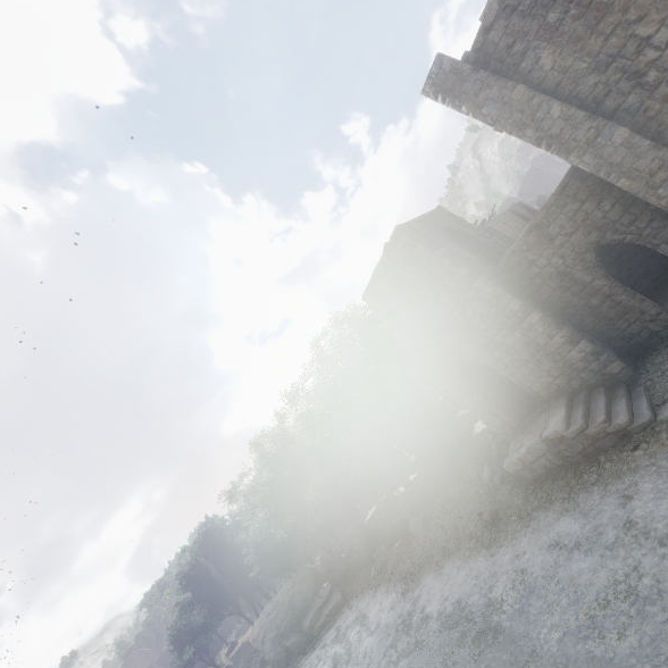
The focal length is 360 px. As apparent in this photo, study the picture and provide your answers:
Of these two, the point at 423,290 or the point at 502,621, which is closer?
the point at 502,621

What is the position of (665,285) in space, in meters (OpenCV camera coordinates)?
(13.73, -1.99, 15.49)

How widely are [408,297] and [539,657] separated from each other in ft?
43.5

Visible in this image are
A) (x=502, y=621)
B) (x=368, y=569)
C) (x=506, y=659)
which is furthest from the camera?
(x=368, y=569)

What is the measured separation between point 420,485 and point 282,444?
1034 centimetres

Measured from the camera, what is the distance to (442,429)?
3368 cm

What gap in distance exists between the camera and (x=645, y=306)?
13.7 metres

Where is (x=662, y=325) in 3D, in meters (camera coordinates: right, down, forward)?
(12.04, -0.30, 13.65)

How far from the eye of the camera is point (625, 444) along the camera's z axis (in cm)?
1249

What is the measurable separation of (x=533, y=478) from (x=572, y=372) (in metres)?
4.66

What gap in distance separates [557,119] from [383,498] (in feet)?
105

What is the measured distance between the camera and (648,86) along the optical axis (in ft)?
35.5

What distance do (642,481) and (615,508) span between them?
1.16 metres

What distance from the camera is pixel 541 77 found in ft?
39.3

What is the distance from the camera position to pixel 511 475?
16898 mm

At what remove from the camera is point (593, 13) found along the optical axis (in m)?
10.8

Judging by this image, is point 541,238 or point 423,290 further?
point 423,290

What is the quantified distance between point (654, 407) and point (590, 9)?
40.4 ft

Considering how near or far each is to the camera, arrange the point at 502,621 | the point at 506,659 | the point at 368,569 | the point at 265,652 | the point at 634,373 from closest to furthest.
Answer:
1. the point at 506,659
2. the point at 502,621
3. the point at 634,373
4. the point at 368,569
5. the point at 265,652

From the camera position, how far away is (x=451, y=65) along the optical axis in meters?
12.8

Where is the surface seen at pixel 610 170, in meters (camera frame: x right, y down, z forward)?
(8.68, -5.11, 11.73)

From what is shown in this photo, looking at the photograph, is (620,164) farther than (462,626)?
No

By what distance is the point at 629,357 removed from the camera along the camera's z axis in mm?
14591
